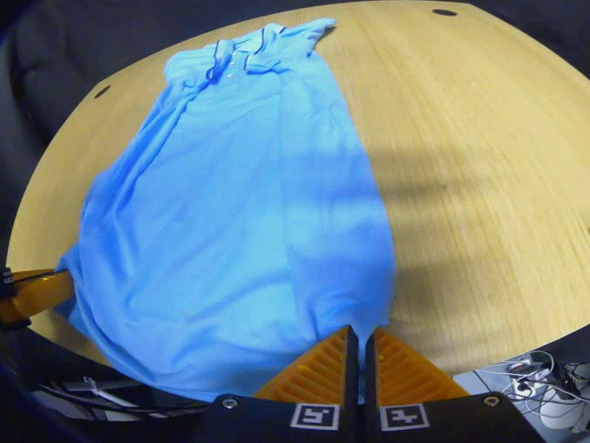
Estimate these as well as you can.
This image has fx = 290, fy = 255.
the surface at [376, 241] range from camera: 6.6 inches
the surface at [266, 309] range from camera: 6.3 inches
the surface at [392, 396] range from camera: 3.0 inches
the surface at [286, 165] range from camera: 8.3 inches
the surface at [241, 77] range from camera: 12.3 inches
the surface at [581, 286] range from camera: 4.4 inches
